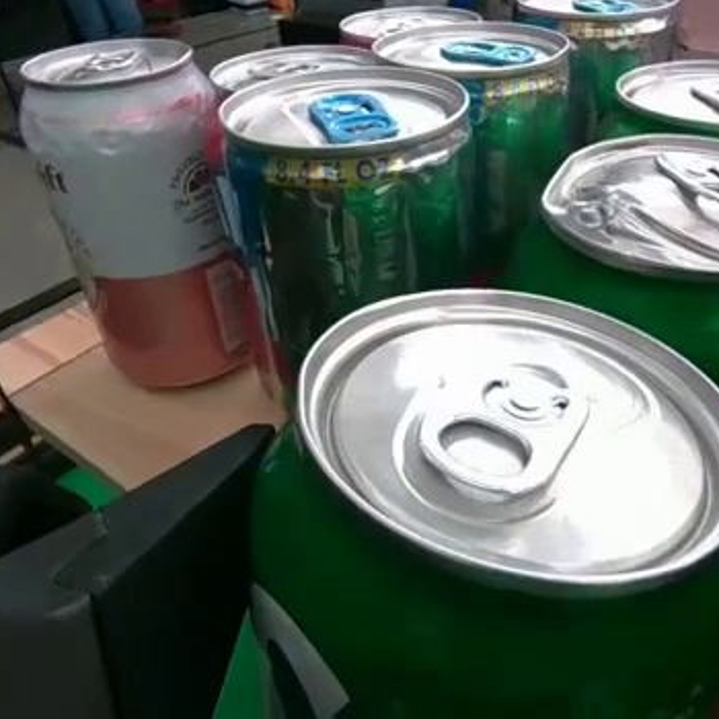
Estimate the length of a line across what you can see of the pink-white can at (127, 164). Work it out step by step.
Real size ≈ 12.9 cm
Edges: (105, 41), (169, 389)
Apparent size = √((169 − 105)² + (389 − 41)²) = 354 px
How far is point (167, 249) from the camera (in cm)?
23.2
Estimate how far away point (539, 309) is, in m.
0.097
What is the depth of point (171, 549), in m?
0.071
